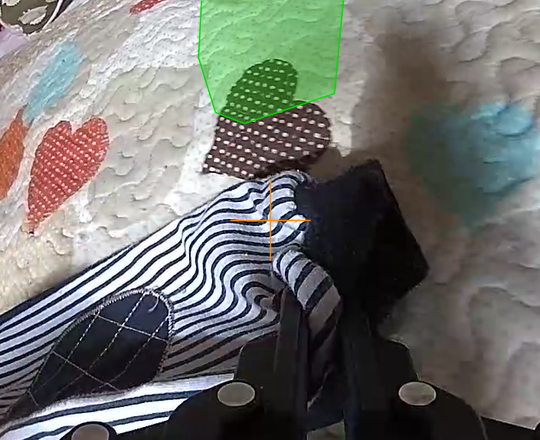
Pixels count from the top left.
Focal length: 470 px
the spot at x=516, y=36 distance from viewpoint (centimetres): 17
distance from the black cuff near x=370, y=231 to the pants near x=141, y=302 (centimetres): 11
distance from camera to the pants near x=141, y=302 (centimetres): 20
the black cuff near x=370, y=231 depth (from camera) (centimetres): 14
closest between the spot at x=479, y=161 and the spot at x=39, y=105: spot at x=479, y=161
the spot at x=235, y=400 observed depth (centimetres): 8
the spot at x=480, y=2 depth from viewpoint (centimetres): 19
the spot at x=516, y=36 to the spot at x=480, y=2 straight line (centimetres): 3
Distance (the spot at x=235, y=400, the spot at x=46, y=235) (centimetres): 26
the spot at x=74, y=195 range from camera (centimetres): 29
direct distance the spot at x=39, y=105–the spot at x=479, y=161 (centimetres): 39
